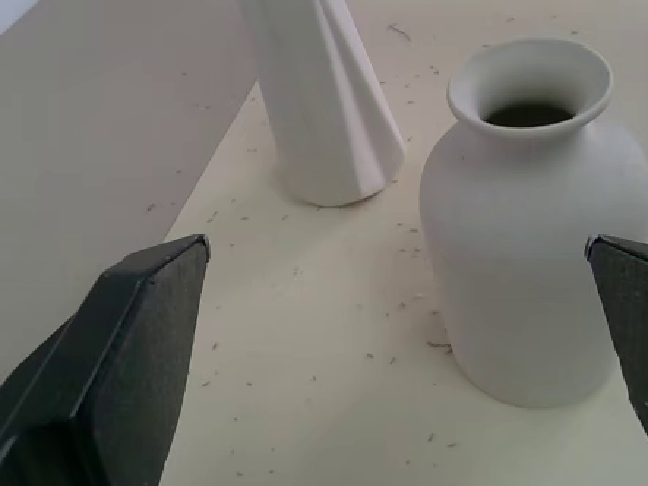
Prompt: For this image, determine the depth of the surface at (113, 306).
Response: ~7.4 centimetres

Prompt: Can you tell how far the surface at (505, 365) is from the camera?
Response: ~21.8 centimetres

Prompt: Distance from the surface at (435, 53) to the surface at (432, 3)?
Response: ~7.8 centimetres

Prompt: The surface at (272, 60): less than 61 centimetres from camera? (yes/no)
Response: yes

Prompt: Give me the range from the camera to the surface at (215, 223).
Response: ~36.5 centimetres

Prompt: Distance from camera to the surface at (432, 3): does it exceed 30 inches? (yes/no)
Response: no

